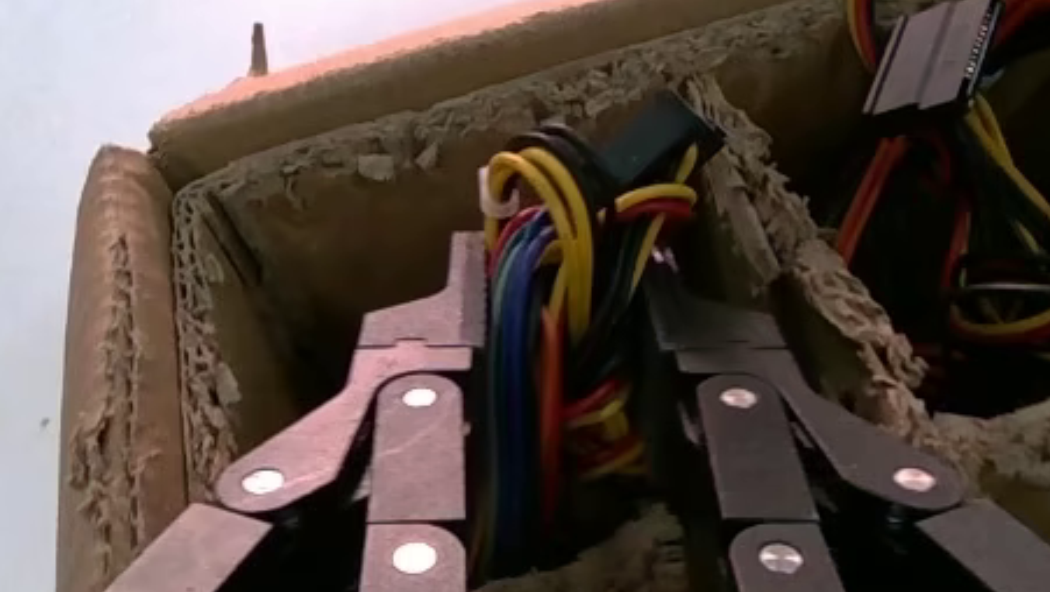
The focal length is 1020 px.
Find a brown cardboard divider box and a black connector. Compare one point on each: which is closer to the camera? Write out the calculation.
Brown cardboard divider box: pixel (268, 227), depth ≈ 18.3 cm
Black connector: pixel (939, 40), depth ≈ 15.6 cm
Compare the depths: 15.6 < 18.3
Answer: black connector
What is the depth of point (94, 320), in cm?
14.7
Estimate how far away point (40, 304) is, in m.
0.52
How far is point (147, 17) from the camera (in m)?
0.62
